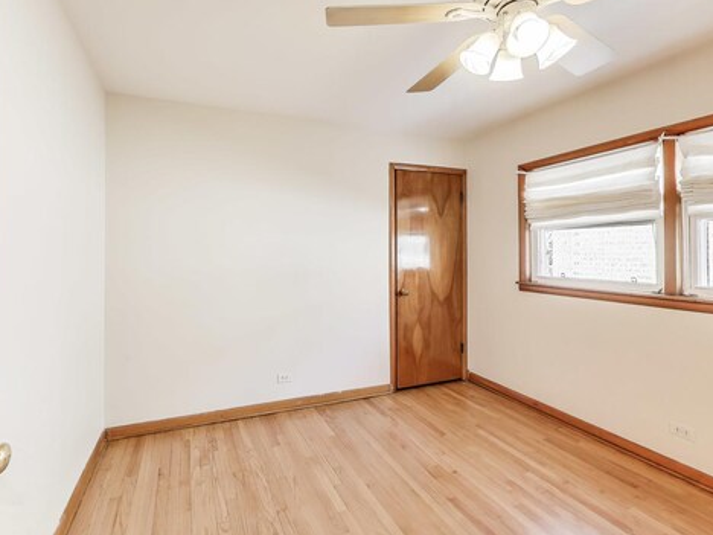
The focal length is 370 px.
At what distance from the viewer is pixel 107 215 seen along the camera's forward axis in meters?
2.35

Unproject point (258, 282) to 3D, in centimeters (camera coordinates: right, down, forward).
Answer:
(-77, 12, 280)

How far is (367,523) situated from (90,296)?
1933mm

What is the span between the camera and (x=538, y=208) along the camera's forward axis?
3018 millimetres

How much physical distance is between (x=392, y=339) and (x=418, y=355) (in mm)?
333

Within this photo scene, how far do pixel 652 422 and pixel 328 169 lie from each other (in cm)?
274

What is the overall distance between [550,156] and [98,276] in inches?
129

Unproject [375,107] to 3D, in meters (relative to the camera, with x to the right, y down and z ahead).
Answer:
(0.12, -1.17, 2.76)

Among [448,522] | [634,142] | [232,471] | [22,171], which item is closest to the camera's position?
[22,171]

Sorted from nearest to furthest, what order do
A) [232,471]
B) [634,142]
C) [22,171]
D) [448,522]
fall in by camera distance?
[22,171] < [448,522] < [232,471] < [634,142]

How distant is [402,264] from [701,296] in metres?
1.92

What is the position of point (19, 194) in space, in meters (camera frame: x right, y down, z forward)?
(-1.14, -0.25, 1.16)

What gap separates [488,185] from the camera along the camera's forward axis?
3.47 m

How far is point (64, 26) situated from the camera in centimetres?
159

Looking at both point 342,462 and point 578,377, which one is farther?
point 578,377

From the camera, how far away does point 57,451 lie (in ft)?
4.84

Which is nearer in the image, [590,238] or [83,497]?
[83,497]

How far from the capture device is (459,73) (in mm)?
2300

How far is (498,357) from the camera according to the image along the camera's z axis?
11.0 feet

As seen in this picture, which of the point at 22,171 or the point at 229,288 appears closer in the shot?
the point at 22,171

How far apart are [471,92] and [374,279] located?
158 centimetres

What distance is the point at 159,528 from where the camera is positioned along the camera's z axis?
1599mm

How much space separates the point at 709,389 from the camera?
2080mm
